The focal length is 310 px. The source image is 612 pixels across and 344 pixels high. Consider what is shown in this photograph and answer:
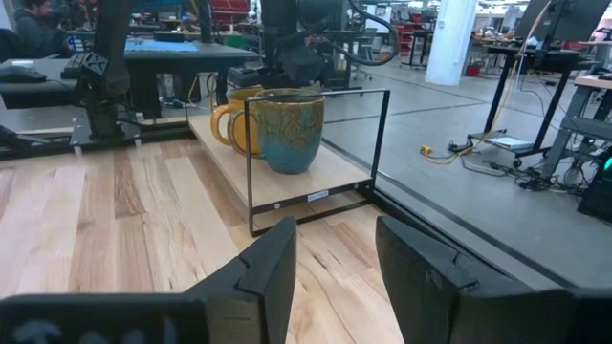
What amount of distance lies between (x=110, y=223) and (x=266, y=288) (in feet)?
1.463

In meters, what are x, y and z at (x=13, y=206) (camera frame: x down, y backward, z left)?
(0.048, -0.444, 0.423)

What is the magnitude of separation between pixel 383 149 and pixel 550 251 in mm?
1655

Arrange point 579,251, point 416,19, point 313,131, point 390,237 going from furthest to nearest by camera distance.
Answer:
point 416,19
point 579,251
point 313,131
point 390,237

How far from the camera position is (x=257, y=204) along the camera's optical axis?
0.400 m

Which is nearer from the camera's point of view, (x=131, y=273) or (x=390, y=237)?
(x=390, y=237)

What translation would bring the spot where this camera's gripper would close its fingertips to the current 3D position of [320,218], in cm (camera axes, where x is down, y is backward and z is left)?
(4.7, -34.9, -1.0)

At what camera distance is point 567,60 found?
247.1cm

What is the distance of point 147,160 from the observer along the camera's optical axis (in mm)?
609

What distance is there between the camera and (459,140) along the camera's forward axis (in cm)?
346.9

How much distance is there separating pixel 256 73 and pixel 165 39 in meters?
1.061

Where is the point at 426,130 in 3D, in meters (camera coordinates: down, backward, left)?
(-0.526, -3.771, -1.460)

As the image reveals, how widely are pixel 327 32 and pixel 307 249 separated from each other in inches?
12.79

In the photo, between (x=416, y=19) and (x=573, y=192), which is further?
(x=416, y=19)

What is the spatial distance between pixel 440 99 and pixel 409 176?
9.789 ft

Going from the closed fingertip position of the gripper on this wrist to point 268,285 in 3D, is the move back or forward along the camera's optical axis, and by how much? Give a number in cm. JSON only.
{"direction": "back", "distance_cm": 4.7}

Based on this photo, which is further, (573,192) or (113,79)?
(573,192)

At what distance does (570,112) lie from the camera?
7.841ft

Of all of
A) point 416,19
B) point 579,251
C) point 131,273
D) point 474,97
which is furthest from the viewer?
point 416,19

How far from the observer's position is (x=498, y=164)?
292.7cm

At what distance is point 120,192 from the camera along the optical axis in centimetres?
49.4

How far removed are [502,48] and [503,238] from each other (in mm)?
1809

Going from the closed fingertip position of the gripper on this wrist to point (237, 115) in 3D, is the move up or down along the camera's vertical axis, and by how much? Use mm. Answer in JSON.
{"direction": "up", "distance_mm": 110}

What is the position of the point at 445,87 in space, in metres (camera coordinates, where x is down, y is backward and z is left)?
(-1.566, -5.609, -2.508)

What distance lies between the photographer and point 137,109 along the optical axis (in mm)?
937

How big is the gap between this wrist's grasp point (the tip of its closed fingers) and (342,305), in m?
0.241

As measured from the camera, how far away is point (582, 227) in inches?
80.58
